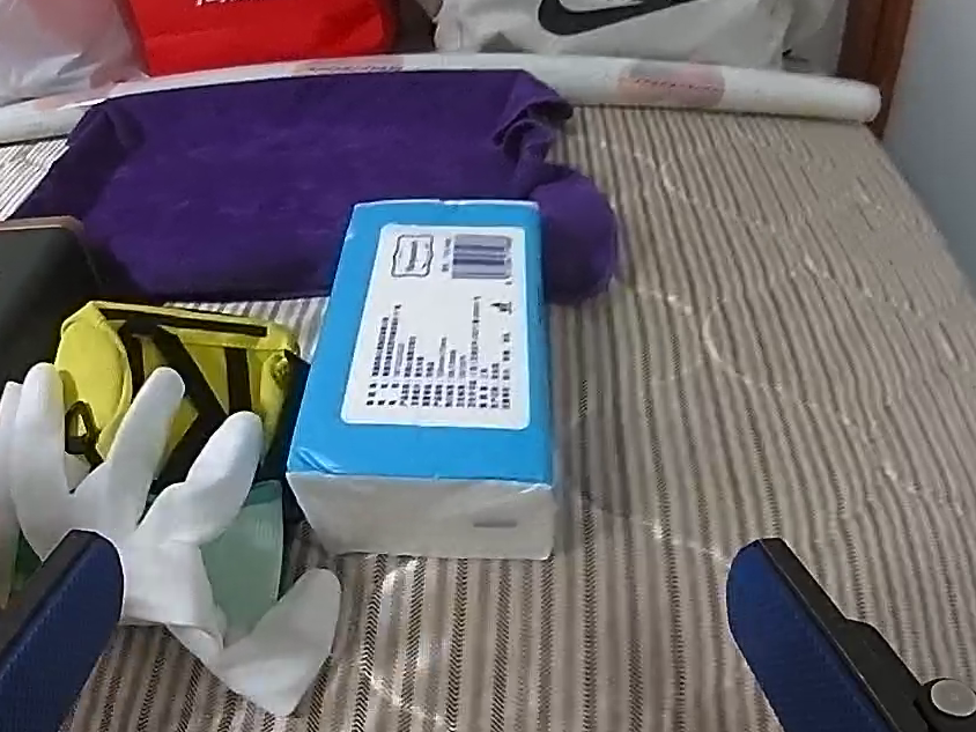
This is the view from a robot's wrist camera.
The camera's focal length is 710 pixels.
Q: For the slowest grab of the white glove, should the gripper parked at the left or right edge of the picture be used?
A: Right
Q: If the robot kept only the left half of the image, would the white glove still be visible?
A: Yes
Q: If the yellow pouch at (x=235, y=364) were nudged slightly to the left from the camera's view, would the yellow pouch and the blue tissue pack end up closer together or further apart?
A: Further apart
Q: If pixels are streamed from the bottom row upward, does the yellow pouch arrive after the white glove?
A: Yes
